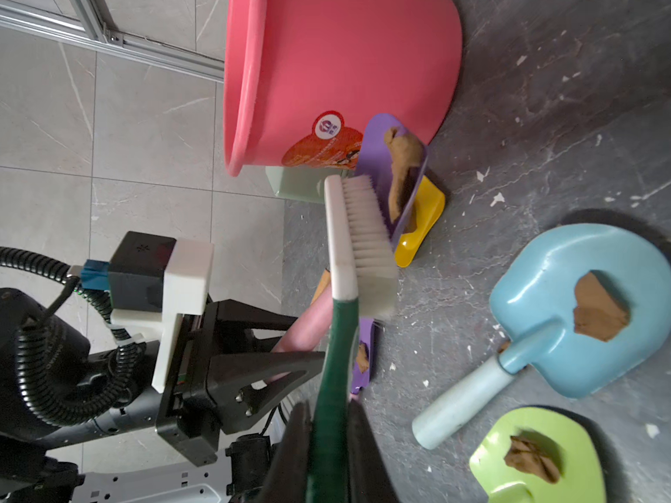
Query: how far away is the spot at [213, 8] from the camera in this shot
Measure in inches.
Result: Approximately 22.5 inches.
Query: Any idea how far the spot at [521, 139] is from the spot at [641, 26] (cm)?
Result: Approximately 6.9 centimetres.
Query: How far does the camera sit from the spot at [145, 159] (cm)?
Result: Approximately 68.8 centimetres.
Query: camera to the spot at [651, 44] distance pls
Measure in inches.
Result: Approximately 5.7 inches.
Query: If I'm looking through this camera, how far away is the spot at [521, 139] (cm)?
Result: Approximately 20.4 centimetres.
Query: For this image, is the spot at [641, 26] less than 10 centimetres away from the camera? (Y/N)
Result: N.
